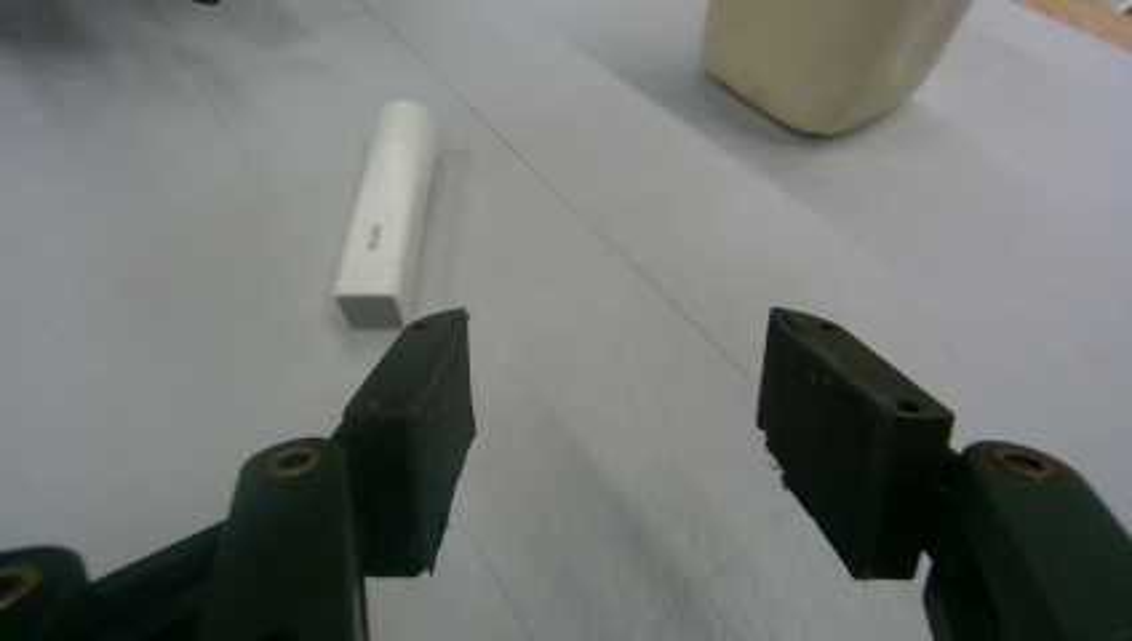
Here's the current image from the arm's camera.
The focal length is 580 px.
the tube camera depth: 19.0 centimeters
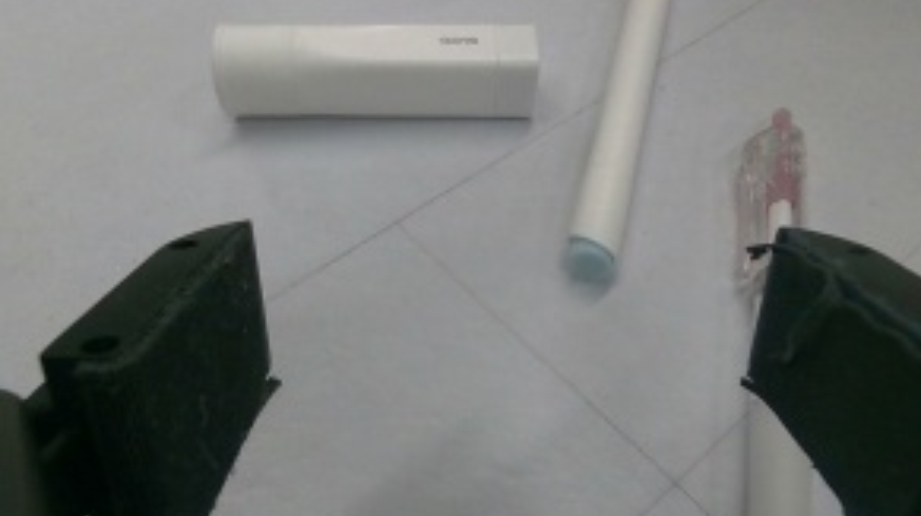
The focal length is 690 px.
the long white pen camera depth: 19.3 centimeters
